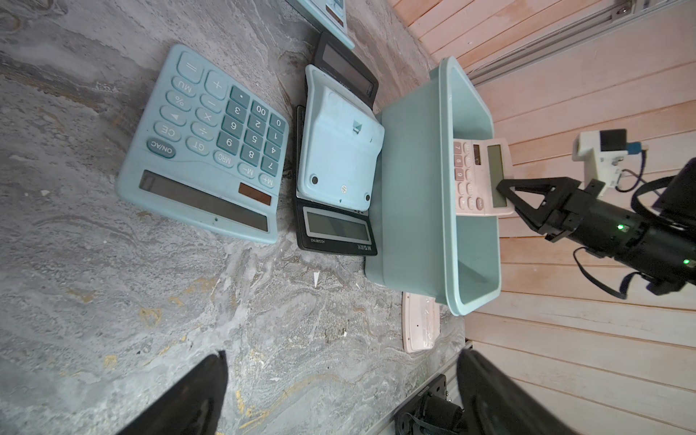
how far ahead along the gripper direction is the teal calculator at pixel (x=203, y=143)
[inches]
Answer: Approximately 5.6 in
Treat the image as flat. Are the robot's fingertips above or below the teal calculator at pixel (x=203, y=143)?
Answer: Below
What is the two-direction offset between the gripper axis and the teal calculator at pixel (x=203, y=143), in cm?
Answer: 11.2 cm to the left, then 5.2 cm up
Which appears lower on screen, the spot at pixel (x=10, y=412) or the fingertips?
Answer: The spot at pixel (x=10, y=412)
